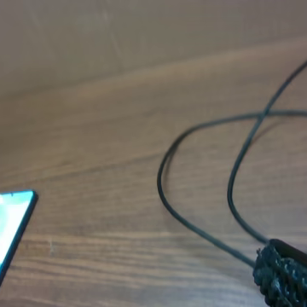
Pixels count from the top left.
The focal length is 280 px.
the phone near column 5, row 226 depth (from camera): 33.4 cm
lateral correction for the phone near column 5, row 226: 15.2 cm left
